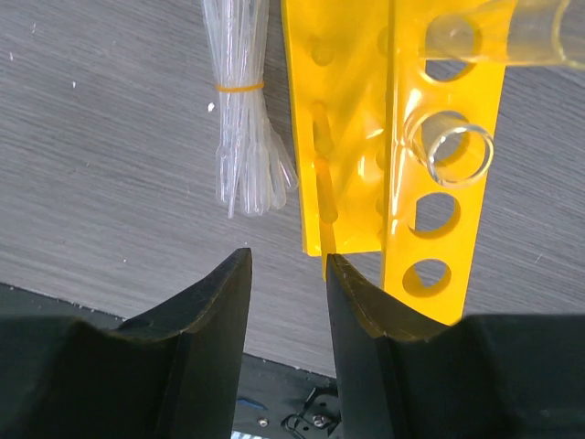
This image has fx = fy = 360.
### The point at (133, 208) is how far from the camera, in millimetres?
246

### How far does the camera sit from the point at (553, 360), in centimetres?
3.2

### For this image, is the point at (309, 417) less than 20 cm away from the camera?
no

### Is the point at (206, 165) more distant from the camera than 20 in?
no

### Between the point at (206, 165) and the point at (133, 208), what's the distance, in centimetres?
6.2

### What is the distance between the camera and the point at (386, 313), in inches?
3.3

